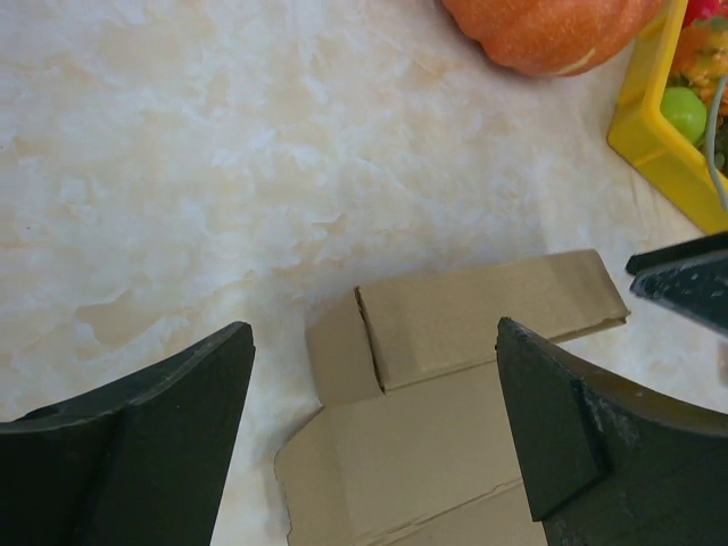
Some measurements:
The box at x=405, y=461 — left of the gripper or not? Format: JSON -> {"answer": false}
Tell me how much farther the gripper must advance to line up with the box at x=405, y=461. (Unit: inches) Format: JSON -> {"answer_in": 0.6}
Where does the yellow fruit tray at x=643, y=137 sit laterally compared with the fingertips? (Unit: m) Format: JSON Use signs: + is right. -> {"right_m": 0.268}
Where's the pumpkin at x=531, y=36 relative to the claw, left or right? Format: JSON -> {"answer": "right"}
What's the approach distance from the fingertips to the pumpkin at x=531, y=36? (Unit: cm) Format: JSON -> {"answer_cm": 29.1}
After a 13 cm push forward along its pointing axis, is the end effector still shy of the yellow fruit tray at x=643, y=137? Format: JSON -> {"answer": true}
